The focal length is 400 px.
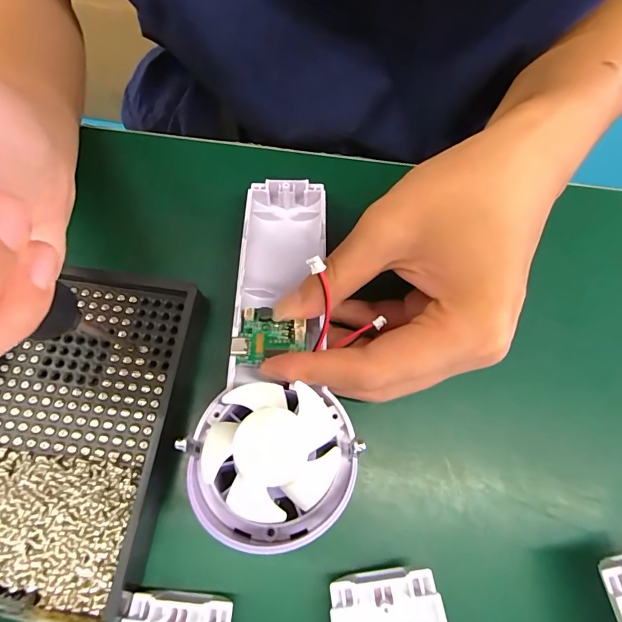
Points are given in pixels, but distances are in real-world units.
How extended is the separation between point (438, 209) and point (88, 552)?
191 mm

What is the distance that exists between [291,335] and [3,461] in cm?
13.2

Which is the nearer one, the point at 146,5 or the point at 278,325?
the point at 278,325

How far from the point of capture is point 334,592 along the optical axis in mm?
162

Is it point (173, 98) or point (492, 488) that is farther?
point (173, 98)

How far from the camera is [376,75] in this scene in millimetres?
277

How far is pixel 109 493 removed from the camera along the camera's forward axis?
0.166m

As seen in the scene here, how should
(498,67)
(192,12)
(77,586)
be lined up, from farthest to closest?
(498,67) → (192,12) → (77,586)

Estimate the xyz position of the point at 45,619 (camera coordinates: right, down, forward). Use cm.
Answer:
(-9.7, 11.2, 14.5)

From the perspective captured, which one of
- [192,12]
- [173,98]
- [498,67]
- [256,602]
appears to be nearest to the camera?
[256,602]

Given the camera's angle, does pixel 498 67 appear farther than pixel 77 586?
Yes

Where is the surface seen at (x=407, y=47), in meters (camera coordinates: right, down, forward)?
(0.063, -0.173, 0.262)

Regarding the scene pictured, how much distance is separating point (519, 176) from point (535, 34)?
0.435 ft

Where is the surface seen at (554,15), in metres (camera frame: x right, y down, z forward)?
(0.132, -0.160, 0.216)

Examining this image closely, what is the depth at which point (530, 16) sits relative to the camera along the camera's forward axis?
8.81 inches

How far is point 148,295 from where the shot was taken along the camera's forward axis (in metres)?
0.197

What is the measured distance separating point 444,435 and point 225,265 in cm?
14.6

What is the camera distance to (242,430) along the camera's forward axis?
5.69 inches

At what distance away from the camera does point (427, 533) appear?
0.182 meters

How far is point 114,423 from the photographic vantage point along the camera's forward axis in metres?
0.177

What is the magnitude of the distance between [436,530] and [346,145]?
10.43 inches

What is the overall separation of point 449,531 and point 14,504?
0.187m

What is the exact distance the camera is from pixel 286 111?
11.40 inches
